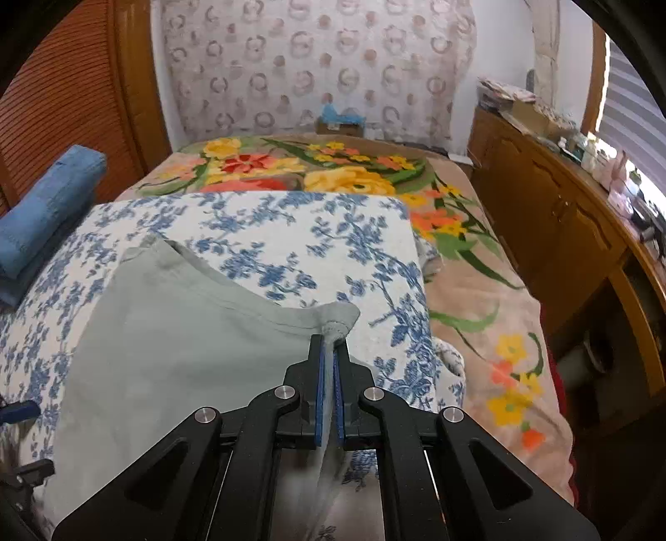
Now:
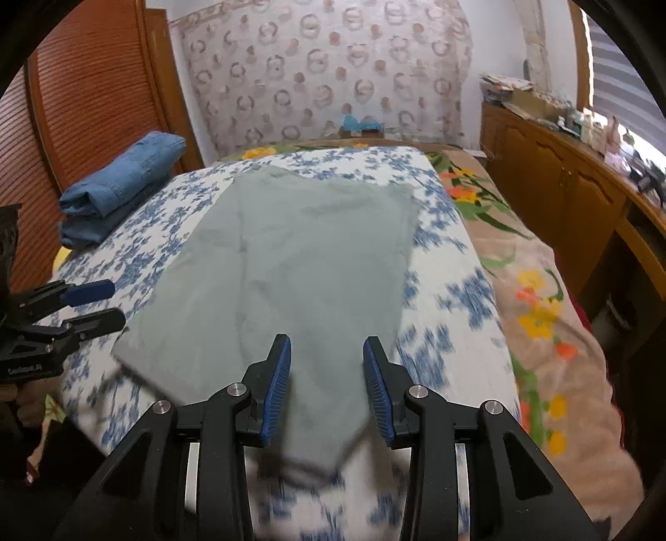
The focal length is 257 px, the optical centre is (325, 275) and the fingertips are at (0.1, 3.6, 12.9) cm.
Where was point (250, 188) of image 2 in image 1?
[134, 285]
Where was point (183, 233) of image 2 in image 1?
[71, 345]
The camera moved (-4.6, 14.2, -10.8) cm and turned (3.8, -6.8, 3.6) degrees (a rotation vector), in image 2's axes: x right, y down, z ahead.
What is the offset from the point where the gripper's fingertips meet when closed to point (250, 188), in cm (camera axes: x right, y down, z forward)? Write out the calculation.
Same point in image 1: (134, 285)
Lens distortion: too large to triangulate
Depth ~ 30.2 cm
Right of the camera ~ -9.5 cm
Down from the camera ~ -11.0 cm
Offset = (right, down, depth) - fingertips = (-9.5, -11.0, 30.2) - (0.1, 3.6, 12.9) = (-9.6, -14.6, 17.3) cm
Between the fingers? no
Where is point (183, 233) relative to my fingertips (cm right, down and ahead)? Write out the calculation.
Same point in image 1: (71, 345)
Lens distortion: too large to triangulate
Depth ~ 27.4 cm
Right of the camera ~ -17.1 cm
Down from the camera ~ -5.1 cm
Offset = (right, down, depth) - fingertips = (-17.1, -5.1, 27.4) - (0.1, 3.6, 12.9) = (-17.2, -8.7, 14.5) cm
Between the fingers? no
